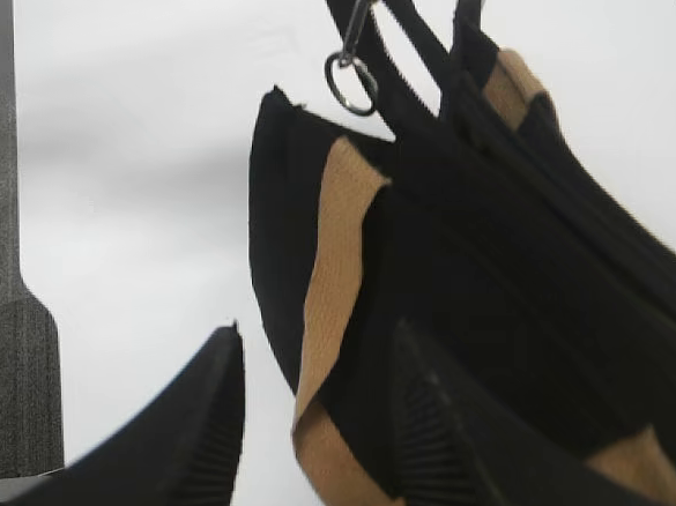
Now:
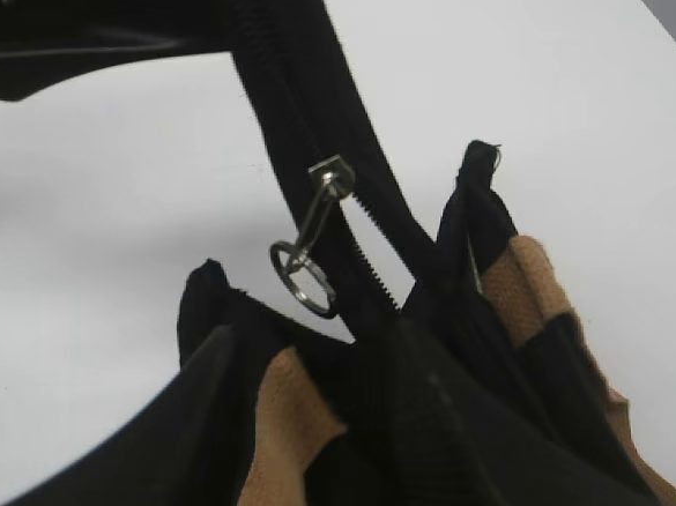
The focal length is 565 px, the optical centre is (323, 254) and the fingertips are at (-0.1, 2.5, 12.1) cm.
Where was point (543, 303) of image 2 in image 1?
[524, 90]
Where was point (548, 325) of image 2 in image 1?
[530, 105]
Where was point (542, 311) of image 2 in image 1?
[524, 96]
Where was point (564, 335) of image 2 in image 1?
[543, 112]
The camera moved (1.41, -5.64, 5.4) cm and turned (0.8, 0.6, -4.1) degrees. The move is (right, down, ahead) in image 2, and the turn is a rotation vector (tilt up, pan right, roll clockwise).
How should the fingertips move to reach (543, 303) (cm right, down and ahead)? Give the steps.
In image 1: (524, 90)
Lens distortion: small
Corrected for the turn = (524, 90) rotated by (-0.8, -0.6, 4.1) degrees = (527, 114)
Shift in y = 114 - 303 = -189 px
Pixels from centre = 114 - 254 = -140 px
Depth = (focal length * move down - pixels from centre * move ahead) / shift = (565 * (-5.64) - (-140) * 5.4) / (-189) = (-3186.6 - (-756)) / (-189) = -2430.6 / (-189) = 12.9 cm
Right of the camera = (x - centre x) * depth / focal length = (543 - 323) * 12.9 / 565 = 5.0 cm
Down from the camera = (y - centre y) * depth / focal length = (303 - 254) * 12.9 / 565 = 1.1 cm
Offset = (right, down, depth) - fingertips = (5.0, 1.1, 12.9) - (-0.1, 2.5, 12.1) = (5.1, -1.4, 0.8) cm
Between the fingers? no
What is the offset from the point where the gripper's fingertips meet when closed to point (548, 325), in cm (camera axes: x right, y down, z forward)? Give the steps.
In image 1: (530, 105)
Lens distortion: small
Corrected for the turn = (530, 105) rotated by (-0.8, -0.6, 4.1) degrees = (532, 129)
Shift in y = 129 - 325 = -196 px
Pixels from centre = 129 - 254 = -125 px
Depth = (focal length * move down - pixels from centre * move ahead) / shift = (565 * (-5.64) - (-125) * 5.4) / (-196) = (-3186.6 - (-675)) / (-196) = -2511.6 / (-196) = 12.8 cm
Right of the camera = (x - centre x) * depth / focal length = (548 - 323) * 12.8 / 565 = 5.1 cm
Down from the camera = (y - centre y) * depth / focal length = (325 - 254) * 12.8 / 565 = 1.6 cm
Offset = (right, down, depth) - fingertips = (5.1, 1.6, 12.8) - (-0.1, 2.5, 12.1) = (5.2, -0.9, 0.7) cm
Between the fingers? no
